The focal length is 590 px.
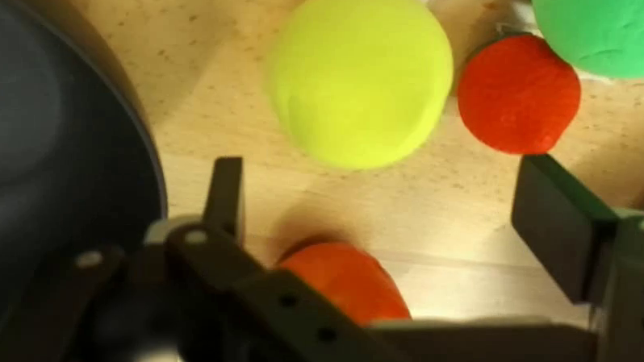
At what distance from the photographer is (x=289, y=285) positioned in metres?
0.09

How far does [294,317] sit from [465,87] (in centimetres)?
14.3

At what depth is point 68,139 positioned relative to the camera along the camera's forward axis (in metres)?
0.20

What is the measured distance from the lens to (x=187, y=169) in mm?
226

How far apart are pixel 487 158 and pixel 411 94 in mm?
101

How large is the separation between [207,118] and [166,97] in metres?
0.02

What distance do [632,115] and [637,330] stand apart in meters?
0.19

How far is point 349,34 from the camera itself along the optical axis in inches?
6.02

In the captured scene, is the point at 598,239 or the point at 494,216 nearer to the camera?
the point at 598,239

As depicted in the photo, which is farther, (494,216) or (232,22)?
(494,216)

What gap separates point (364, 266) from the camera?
242 mm

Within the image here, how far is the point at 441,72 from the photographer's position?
0.16m

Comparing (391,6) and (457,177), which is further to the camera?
(457,177)

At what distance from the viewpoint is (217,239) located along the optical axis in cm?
11.0

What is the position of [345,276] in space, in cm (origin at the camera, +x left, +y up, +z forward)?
(-0.9, -3.8, 23.4)

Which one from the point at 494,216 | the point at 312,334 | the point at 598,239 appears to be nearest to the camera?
the point at 312,334

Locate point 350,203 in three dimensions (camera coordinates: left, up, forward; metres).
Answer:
(-0.012, -0.009, 0.249)

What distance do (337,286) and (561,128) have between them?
0.10 m

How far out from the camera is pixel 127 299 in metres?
0.10

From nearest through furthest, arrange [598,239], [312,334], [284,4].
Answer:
1. [312,334]
2. [598,239]
3. [284,4]

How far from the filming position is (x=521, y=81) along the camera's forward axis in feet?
0.63

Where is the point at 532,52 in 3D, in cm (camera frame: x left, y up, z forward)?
(-6.8, 4.2, 19.4)
